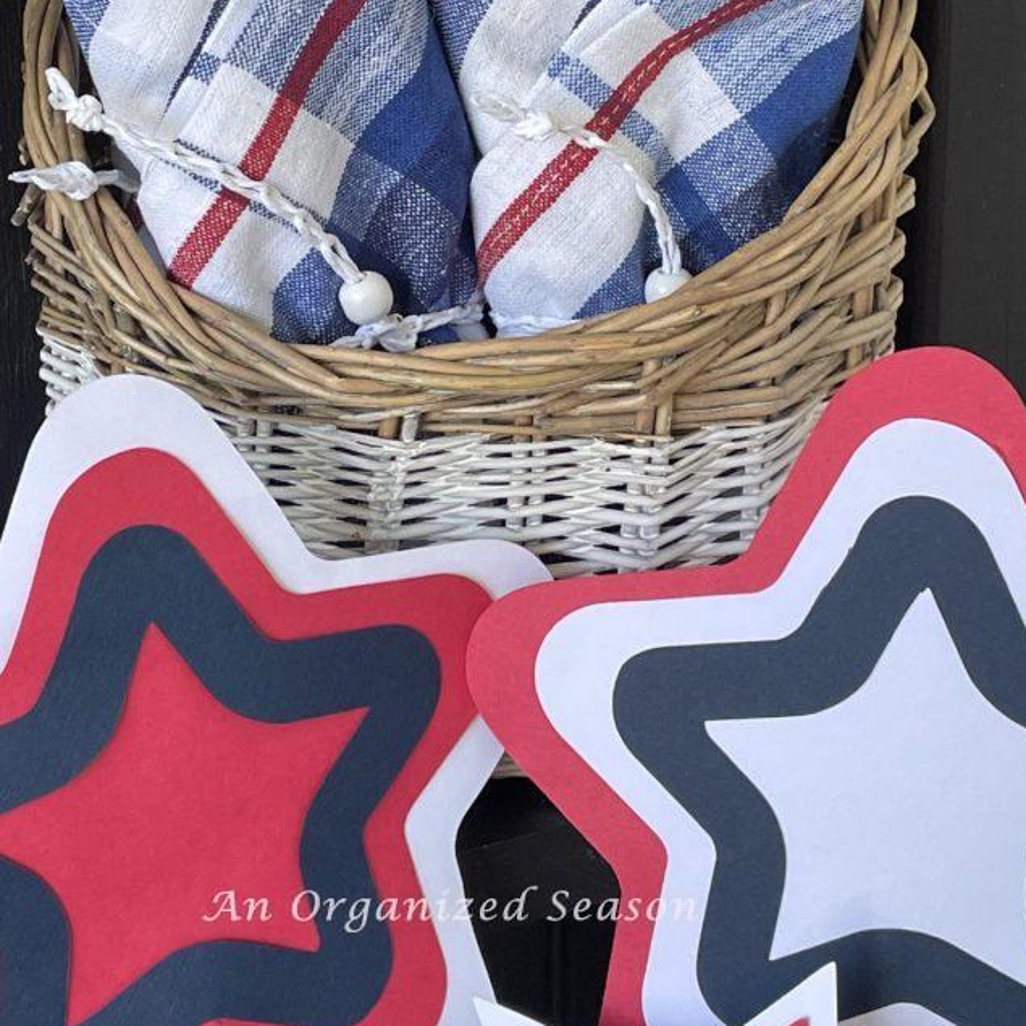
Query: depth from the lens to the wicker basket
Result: about 26.8 inches
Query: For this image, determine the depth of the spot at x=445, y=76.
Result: about 28.2 inches
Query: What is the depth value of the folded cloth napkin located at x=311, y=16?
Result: about 27.1 inches
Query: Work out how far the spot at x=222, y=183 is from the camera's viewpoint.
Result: about 26.9 inches
